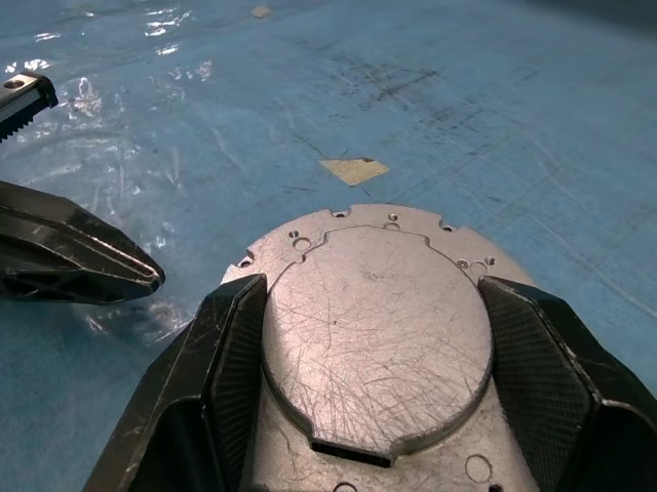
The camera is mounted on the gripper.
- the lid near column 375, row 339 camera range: 9.2 cm
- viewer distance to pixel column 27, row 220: 11.5 cm
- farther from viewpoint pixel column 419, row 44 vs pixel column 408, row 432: Pixel column 419, row 44
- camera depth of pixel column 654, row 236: 17.5 cm
